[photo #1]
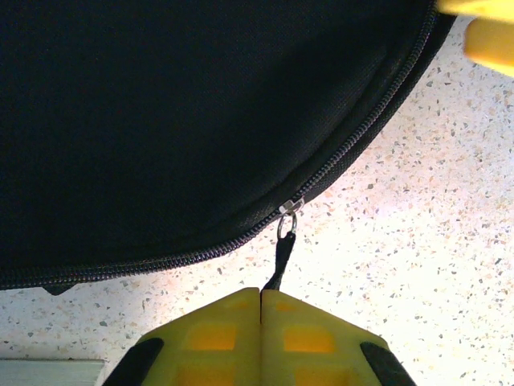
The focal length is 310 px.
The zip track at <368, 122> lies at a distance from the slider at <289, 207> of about 4.6 cm.
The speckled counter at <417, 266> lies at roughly 20.3 cm from the camera.
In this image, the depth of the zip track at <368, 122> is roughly 12.3 cm.
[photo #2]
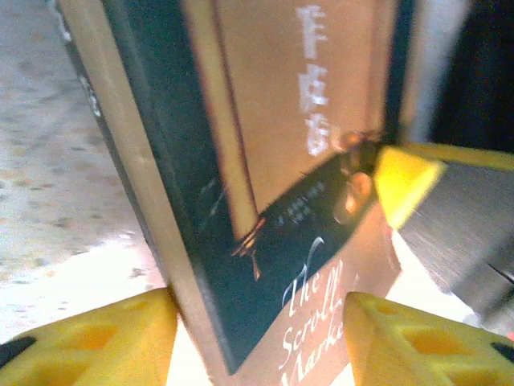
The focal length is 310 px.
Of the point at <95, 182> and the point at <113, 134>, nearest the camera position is the point at <113, 134>.
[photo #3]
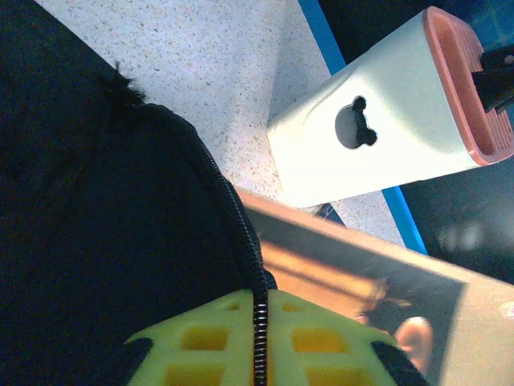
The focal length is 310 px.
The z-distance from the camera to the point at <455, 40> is 26.0 cm.
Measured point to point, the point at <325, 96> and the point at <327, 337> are 27.7 cm apart.
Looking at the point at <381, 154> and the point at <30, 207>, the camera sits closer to the point at <30, 207>.
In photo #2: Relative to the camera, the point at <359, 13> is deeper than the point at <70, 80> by 2.5 cm.
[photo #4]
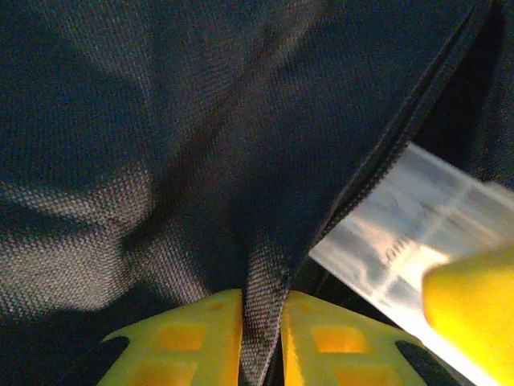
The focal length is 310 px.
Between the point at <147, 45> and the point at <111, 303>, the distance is 7.7 cm.
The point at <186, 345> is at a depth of 7.1 cm.
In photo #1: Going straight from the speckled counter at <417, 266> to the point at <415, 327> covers 4.3 cm.
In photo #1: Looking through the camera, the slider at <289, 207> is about 11.6 cm away.
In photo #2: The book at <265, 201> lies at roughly 9.5 cm from the camera.
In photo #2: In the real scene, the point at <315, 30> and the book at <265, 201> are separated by 5.5 cm, point to point.
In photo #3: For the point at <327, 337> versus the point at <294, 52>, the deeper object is the point at <294, 52>.
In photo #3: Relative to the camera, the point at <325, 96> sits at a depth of 30.9 cm.
